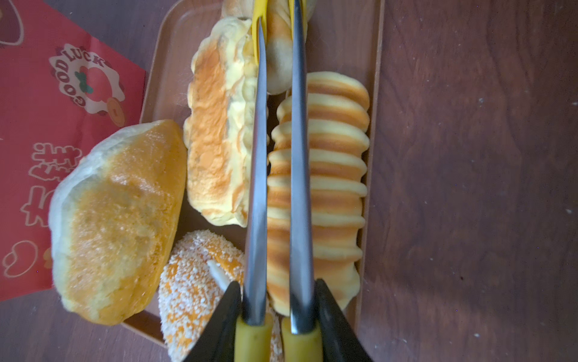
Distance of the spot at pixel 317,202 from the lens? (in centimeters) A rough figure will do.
11
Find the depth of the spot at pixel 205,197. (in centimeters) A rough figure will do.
13
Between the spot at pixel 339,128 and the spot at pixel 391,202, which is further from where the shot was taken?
spot at pixel 391,202
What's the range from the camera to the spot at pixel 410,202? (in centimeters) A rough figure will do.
13
